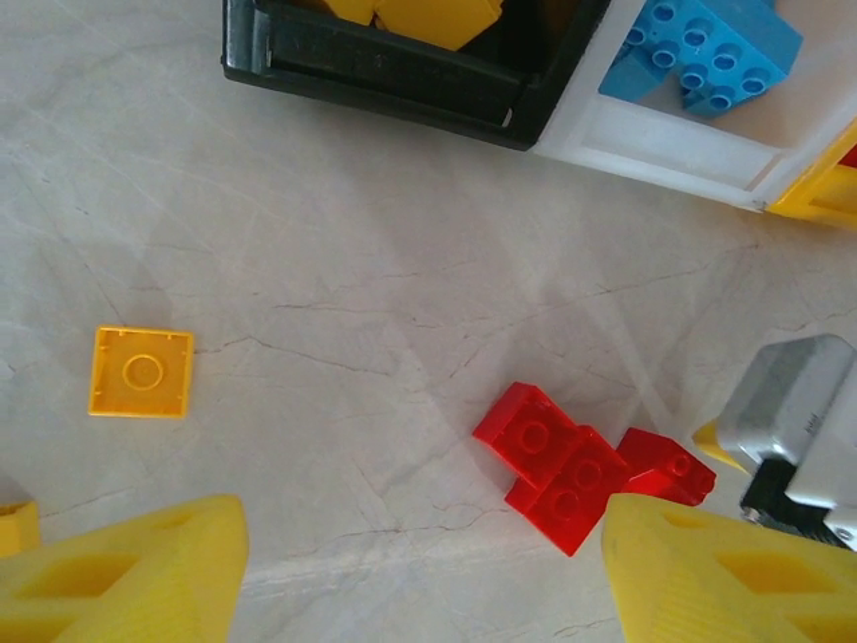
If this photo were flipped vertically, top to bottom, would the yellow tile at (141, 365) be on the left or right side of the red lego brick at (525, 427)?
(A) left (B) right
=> A
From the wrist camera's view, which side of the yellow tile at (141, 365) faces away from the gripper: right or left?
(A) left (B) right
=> A
